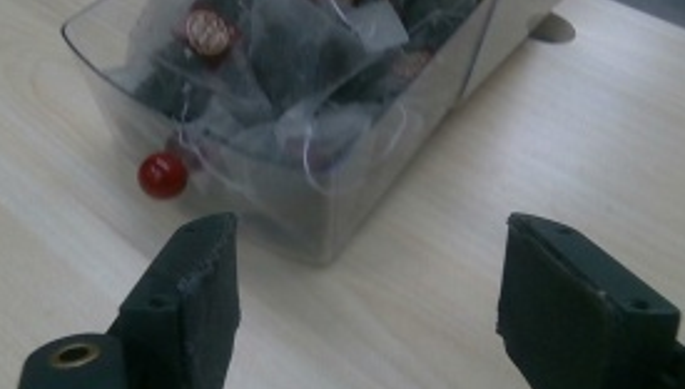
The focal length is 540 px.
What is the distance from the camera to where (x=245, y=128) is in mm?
188

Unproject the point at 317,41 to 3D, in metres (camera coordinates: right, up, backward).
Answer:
(-0.011, 0.065, -0.233)

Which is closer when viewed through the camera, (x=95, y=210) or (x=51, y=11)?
(x=95, y=210)

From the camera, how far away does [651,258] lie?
24.0 centimetres

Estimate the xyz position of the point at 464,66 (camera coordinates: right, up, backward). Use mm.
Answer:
(52, 55, -237)

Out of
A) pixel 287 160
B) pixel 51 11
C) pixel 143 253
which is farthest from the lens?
pixel 51 11

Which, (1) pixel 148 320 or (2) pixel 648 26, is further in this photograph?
(2) pixel 648 26

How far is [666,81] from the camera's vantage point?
13.62 inches

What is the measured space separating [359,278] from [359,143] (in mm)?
64

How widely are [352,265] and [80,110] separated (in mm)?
152

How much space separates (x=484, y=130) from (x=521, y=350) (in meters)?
0.20

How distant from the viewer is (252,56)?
0.761 ft

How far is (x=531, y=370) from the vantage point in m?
0.09

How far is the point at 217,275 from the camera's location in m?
0.08

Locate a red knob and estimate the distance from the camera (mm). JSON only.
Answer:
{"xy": [163, 175], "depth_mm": 188}

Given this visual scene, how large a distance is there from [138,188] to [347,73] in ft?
0.33

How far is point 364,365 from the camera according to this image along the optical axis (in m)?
0.19

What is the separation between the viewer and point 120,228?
212 millimetres
